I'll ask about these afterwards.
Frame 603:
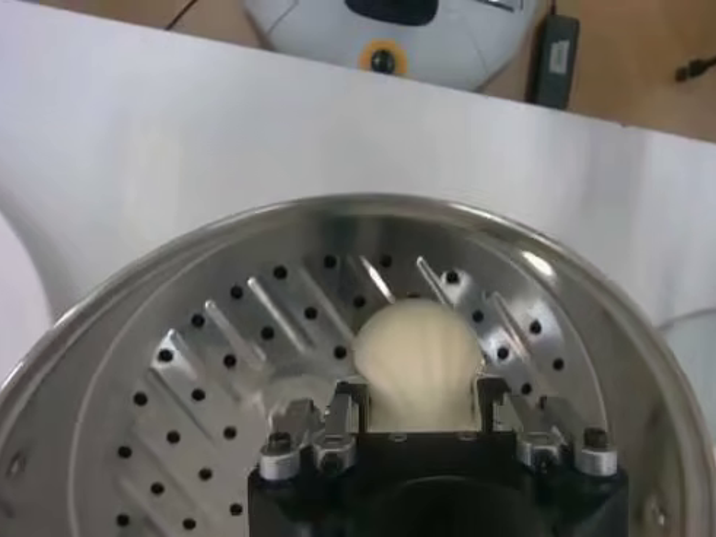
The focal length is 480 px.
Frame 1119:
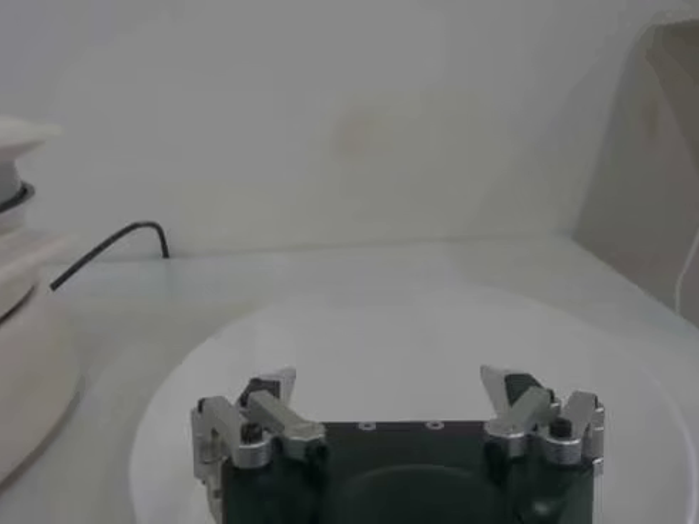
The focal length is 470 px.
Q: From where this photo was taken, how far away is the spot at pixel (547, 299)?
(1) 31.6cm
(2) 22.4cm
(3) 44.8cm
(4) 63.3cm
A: 3
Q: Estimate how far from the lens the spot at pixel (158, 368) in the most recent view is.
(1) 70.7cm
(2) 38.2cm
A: 2
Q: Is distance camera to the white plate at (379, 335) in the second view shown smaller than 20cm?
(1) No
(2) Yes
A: 1
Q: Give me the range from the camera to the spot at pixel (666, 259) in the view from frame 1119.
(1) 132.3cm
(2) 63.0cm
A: 2
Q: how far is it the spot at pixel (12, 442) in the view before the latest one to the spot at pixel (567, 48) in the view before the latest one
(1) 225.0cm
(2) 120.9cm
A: 2
